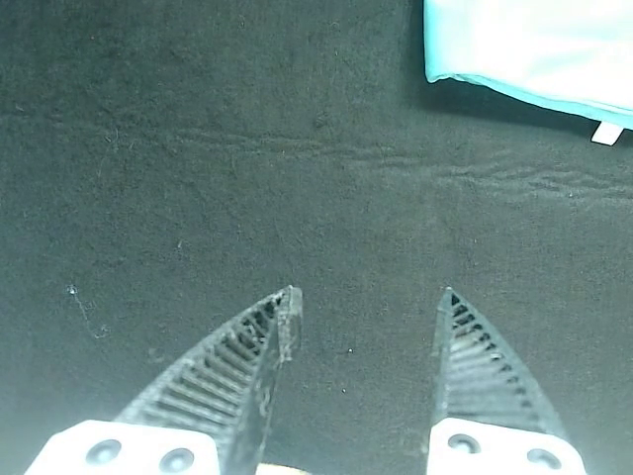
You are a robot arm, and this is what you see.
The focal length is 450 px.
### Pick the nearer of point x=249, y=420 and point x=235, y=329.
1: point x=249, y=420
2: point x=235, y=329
1

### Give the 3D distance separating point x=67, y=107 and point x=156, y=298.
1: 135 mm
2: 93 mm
1

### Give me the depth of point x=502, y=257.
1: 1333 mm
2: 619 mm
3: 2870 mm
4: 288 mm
4

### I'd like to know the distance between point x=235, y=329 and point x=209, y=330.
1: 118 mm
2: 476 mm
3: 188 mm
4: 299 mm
3

